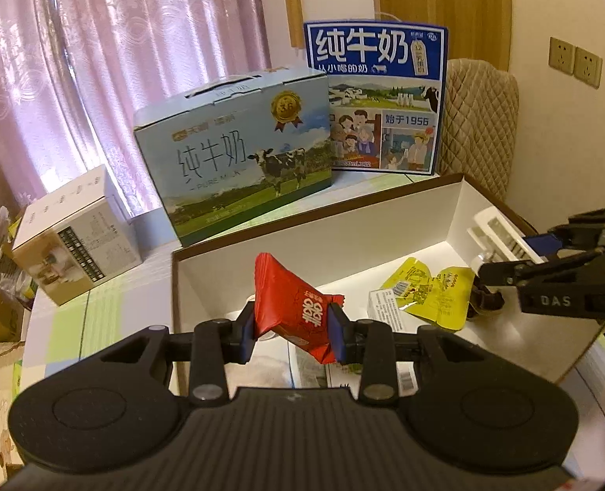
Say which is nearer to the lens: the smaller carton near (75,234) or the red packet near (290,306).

The red packet.

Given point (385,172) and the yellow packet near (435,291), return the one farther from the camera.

Point (385,172).

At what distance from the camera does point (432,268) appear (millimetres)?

About 360 millimetres.

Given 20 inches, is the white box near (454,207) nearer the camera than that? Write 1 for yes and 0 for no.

1

